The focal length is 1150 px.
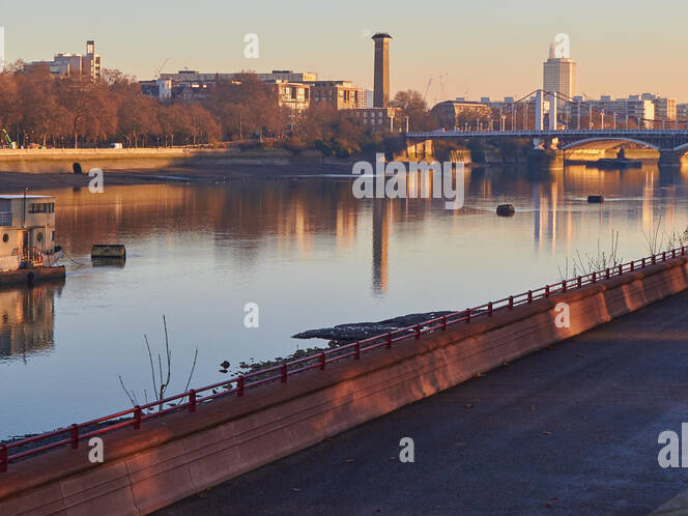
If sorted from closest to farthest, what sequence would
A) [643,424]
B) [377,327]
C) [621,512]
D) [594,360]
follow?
[621,512], [643,424], [594,360], [377,327]

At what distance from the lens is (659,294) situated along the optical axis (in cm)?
3813

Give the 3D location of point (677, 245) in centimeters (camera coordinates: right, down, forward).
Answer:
(2271, -87, 7716)

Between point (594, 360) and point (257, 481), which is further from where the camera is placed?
point (594, 360)

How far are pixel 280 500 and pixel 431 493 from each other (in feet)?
7.27

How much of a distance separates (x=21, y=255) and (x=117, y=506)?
5079cm

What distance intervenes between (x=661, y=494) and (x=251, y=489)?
6.05 metres

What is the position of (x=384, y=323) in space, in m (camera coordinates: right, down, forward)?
(1.65, 2.64, 46.06)

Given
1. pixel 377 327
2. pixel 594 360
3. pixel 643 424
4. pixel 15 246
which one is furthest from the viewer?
pixel 15 246

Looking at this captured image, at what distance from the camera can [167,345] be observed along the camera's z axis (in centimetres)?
4075

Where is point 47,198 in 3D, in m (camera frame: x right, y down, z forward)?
(-18.03, -3.64, 70.93)

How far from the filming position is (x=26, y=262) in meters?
63.7

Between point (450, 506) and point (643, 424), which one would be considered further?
point (643, 424)

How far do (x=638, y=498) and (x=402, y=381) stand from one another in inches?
296

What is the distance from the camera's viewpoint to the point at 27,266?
63214 millimetres

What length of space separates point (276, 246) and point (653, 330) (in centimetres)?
4958

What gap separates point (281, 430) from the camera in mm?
19226

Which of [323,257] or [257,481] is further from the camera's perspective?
[323,257]

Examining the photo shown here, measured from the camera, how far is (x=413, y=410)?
2258 cm

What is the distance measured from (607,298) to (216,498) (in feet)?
65.4

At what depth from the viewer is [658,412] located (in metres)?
21.9

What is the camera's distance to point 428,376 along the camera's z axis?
24.2 m

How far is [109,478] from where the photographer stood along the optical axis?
1581cm
